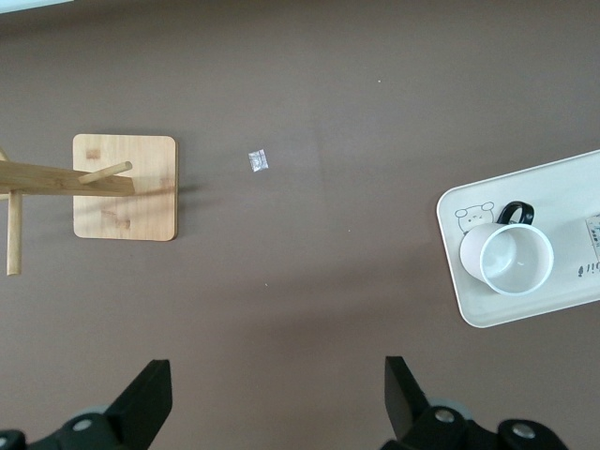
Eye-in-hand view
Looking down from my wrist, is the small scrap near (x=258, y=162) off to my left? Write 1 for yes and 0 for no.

1

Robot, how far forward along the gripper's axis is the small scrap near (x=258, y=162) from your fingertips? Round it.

The small scrap near (x=258, y=162) is 40 centimetres ahead.

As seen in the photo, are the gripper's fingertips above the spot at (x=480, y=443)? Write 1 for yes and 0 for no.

1.

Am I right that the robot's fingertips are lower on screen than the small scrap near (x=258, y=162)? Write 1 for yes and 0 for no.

1.

